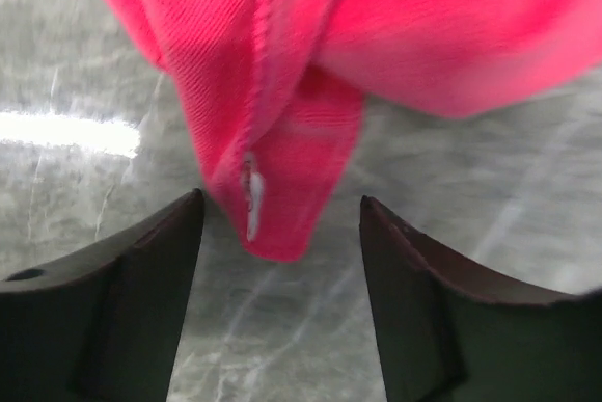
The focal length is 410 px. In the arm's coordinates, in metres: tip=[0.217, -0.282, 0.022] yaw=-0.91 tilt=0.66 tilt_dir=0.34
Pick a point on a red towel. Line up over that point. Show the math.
Red towel: at (280, 11)
Where the gripper would land: (280, 203)
Error right in the picture ~ -0.007 m
Error up in the picture ~ 0.063 m
Picture right, in the arm's axes = (cos(yaw), sin(yaw)) = (cos(-0.91), sin(-0.91)) = (0.614, -0.790)
Picture up, in the arm's axes = (-sin(yaw), cos(yaw)) = (0.790, 0.614)
Move = error right * picture right + error up * picture up = -0.007 * (0.614, -0.790) + 0.063 * (0.790, 0.614) = (0.045, 0.044) m
Target = tip + move = (0.217, -0.282) + (0.045, 0.044) = (0.262, -0.238) m
Distance to move = sqrt(0.045**2 + 0.044**2) = 0.063 m
Already lined up (within 0.02 m)? 0.063 >= 0.02, so no
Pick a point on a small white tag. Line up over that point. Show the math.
Small white tag: at (252, 181)
Where the gripper would land: (280, 203)
Error right in the picture ~ -0.011 m
Error up in the picture ~ 0.011 m
Picture right, in the arm's axes = (cos(yaw), sin(yaw)) = (cos(-0.91), sin(-0.91)) = (0.614, -0.790)
Picture up, in the arm's axes = (-sin(yaw), cos(yaw)) = (0.790, 0.614)
Move = error right * picture right + error up * picture up = -0.011 * (0.614, -0.790) + 0.011 * (0.790, 0.614) = (0.002, 0.015) m
Target = tip + move = (0.217, -0.282) + (0.002, 0.015) = (0.219, -0.267) m
Distance to move = sqrt(0.002**2 + 0.015**2) = 0.015 m
Already lined up (within 0.02 m)? 0.015 < 0.02, so yes
